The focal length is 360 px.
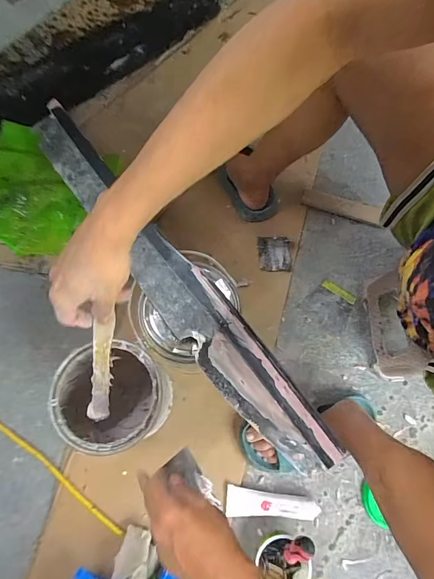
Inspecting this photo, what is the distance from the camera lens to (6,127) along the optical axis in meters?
0.869

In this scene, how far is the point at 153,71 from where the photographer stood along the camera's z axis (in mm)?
956

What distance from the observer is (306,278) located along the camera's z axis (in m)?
0.803

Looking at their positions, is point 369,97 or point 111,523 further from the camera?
point 111,523

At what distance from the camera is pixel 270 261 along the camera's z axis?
31.74 inches

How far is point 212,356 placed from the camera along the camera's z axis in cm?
52.2

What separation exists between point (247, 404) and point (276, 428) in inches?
1.93

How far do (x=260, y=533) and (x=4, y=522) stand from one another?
469 mm

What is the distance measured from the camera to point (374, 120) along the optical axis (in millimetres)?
474

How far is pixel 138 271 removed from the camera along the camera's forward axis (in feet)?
1.891

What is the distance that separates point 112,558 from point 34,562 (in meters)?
0.145

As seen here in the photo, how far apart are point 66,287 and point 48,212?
56.6 centimetres

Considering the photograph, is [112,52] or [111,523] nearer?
[111,523]

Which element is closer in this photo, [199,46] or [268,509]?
[268,509]

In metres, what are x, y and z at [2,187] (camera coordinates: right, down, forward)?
(-0.486, -0.230, 0.825)

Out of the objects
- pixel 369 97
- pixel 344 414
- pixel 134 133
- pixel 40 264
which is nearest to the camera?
pixel 369 97

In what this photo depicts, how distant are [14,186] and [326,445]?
0.820 meters

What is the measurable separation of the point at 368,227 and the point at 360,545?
643 millimetres

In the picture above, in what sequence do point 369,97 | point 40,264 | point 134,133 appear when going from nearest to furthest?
point 369,97, point 40,264, point 134,133

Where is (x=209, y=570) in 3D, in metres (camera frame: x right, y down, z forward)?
(-0.006, 0.252, 0.326)

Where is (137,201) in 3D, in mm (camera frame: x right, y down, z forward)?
(-61, -68, 279)

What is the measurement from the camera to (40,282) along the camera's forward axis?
30.97 inches

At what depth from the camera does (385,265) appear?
81.9 cm
